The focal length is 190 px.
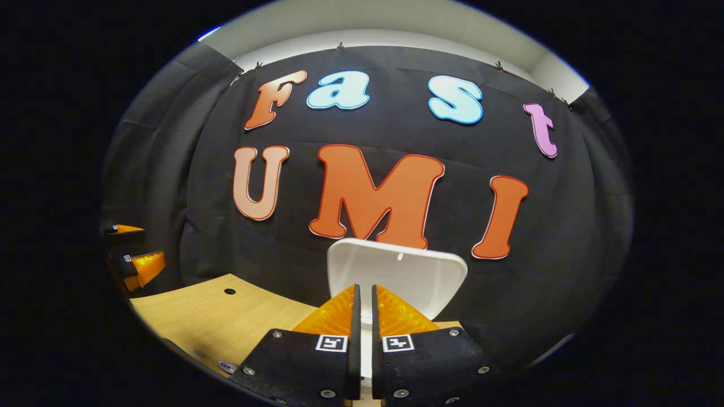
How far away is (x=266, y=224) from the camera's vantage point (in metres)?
0.608

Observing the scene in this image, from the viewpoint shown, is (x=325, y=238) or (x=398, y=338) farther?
(x=325, y=238)

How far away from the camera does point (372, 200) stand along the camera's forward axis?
50.3 cm

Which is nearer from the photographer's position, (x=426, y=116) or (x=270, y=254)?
(x=426, y=116)

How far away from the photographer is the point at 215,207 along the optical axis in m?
0.666

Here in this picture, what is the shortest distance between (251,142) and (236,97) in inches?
18.52

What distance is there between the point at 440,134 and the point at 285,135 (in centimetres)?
52.4

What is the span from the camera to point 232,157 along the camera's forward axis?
62.1 cm

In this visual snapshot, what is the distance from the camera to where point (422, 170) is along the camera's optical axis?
47.2cm

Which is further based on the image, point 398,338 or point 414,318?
point 414,318

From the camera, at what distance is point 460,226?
0.464 m

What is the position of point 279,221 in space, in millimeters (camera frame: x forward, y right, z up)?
(592, -295, -53)

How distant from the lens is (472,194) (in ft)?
1.483

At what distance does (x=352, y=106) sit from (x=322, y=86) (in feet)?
0.658

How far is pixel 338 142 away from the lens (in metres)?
0.529

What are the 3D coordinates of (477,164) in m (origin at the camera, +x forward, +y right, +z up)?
(0.447, 0.340, 0.148)

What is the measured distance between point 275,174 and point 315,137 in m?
0.207
